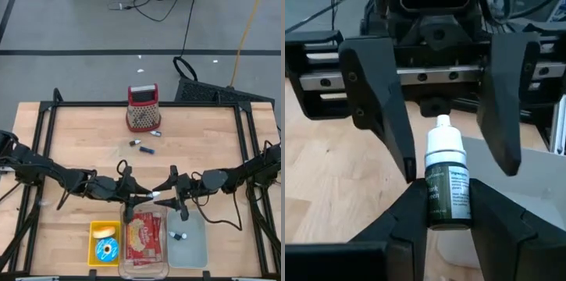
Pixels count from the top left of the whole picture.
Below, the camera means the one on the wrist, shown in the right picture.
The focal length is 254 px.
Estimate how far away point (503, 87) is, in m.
0.130
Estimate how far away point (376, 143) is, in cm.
41.1
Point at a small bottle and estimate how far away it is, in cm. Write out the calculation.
Location: (448, 191)
Edges: (424, 173), (467, 171)
Size in pixels = sqrt((467 - 424)**2 + (173 - 171)**2) = 43 px
Physical size ~ 1.7 cm
Distance from the camera = focal length * physical size / size in pixels = 254 * 1.7 / 43 = 10.0 cm
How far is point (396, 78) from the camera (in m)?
0.132
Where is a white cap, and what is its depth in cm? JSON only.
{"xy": [443, 144], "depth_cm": 10.6}
